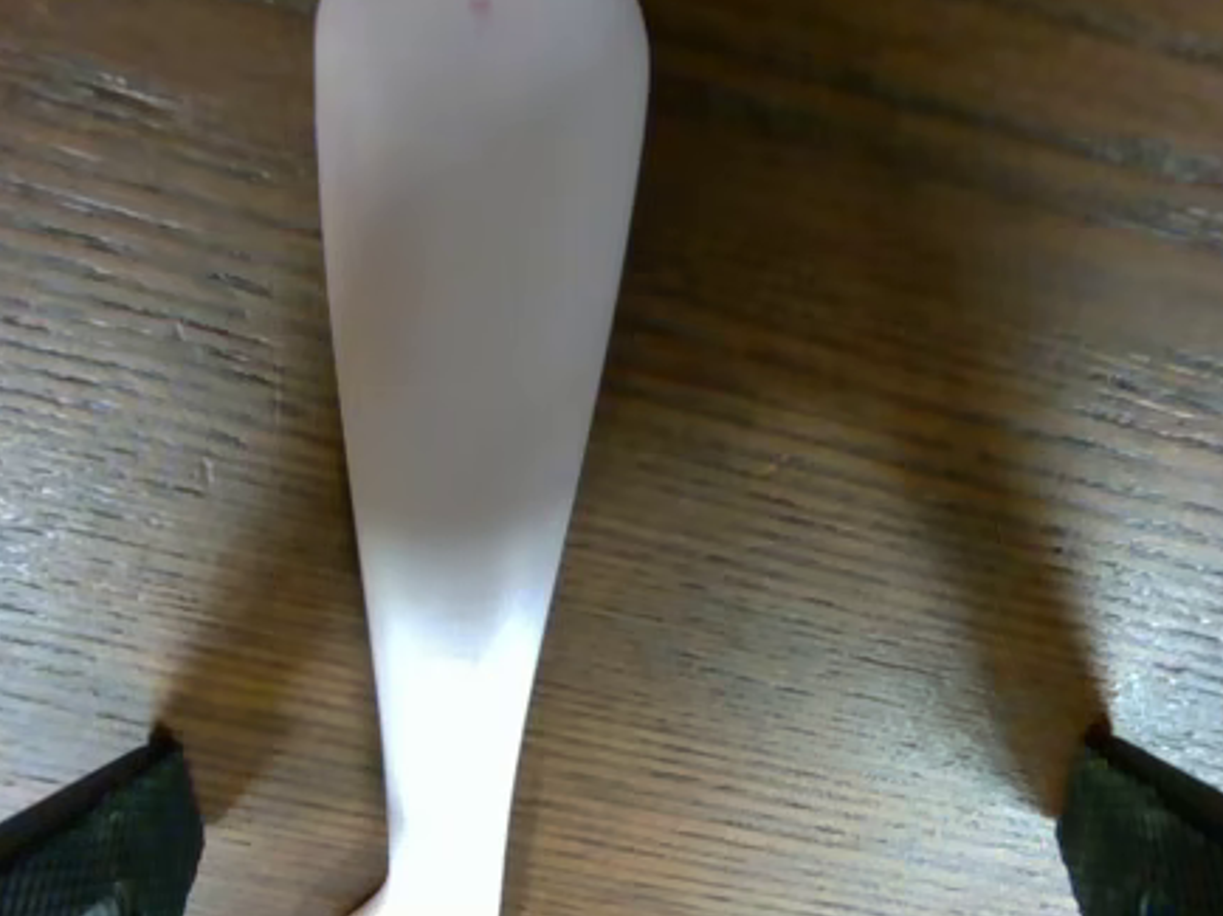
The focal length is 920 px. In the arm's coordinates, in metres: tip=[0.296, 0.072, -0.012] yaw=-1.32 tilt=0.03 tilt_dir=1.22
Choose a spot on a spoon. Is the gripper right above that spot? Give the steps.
Spoon: pixel (480, 52)
Where the gripper would land: (628, 779)
Gap right in the picture ~ -0.010 m
Gap up in the picture ~ 0.070 m
Picture right, in the arm's axes = (cos(yaw), sin(yaw)) = (cos(-1.32), sin(-1.32)) = (0.248, -0.969)
Picture up, in the arm's axes = (-sin(yaw), cos(yaw)) = (0.969, 0.248)
Move = gap right * picture right + gap up * picture up = -0.010 * (0.248, -0.969) + 0.070 * (0.969, 0.248) = (0.065, 0.027) m
Target = tip + move = (0.296, 0.072) + (0.065, 0.027) = (0.361, 0.099) m
Length of the move = sqrt(0.065**2 + 0.027**2) = 0.070 m
Lined up (within 0.02 m)? 0.070 >= 0.02, so no
